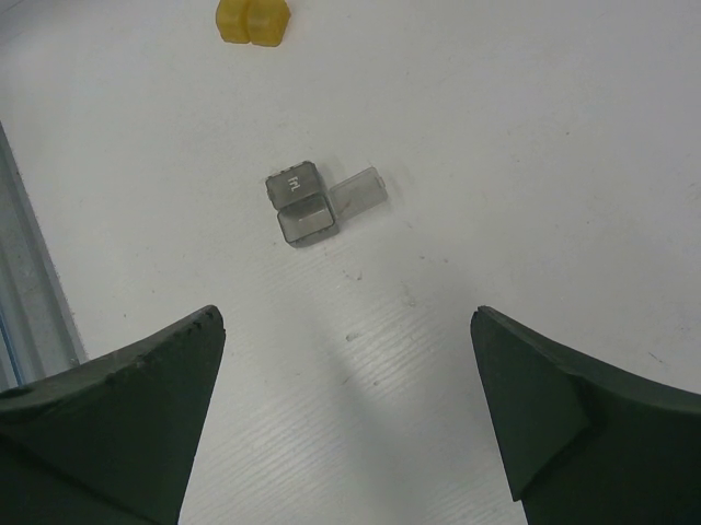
**Question:** Of the point at x=192, y=221 and the point at x=364, y=463, which sits deeper in the scene?
**Answer:** the point at x=192, y=221

**Question:** How far is the point at x=632, y=405 from me, looking through this camera? Say it as you would aloud.
**Answer:** three inches

**Question:** What is the direct line distance between the point at x=214, y=269 and the point at x=246, y=389? Say it as you would aloud.
**Answer:** four inches

